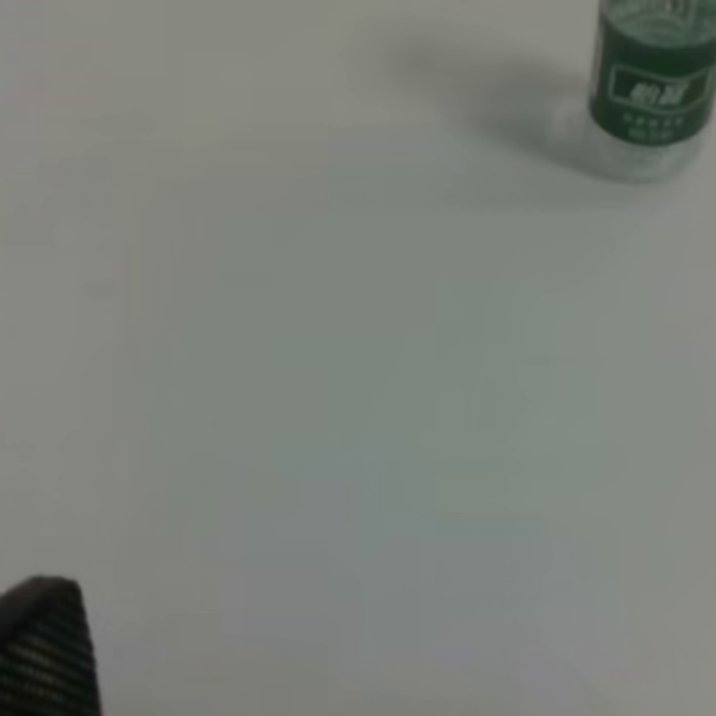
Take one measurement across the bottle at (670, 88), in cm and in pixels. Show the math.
Real size ≈ 5.2 cm
Endpoints: (592, 79), (714, 94)
Apparent size = √((714 - 592)² + (94 - 79)²) = 123 px
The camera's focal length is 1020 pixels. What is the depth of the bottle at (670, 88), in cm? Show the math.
Depth = focal length · real size / apparent size = 1020 · 5.2 / 123 = 43.1 cm
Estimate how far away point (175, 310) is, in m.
0.42
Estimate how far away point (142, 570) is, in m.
0.35
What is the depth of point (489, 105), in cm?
50.4
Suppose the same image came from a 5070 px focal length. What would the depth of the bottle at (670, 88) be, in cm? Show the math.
Depth = focal length · real size / apparent size = 5070 · 5.2 / 123 = 214.3 cm
